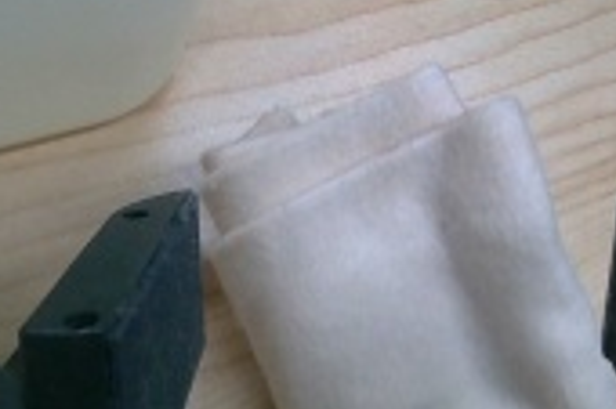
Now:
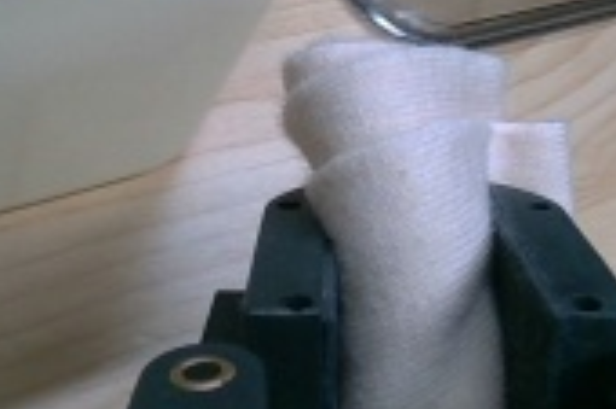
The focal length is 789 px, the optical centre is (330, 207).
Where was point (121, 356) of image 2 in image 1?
hidden
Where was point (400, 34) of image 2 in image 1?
out of view
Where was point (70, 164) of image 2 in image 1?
out of view
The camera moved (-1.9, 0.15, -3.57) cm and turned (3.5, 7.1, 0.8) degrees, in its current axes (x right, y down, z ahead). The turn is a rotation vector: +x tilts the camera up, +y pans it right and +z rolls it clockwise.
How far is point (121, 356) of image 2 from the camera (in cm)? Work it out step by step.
In image 1: hidden, so can't triangulate
Depth by eye ~ 16.1 cm
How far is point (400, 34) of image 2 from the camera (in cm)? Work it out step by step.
In image 1: out of view, so can't triangulate
Depth by eye ~ 24.9 cm
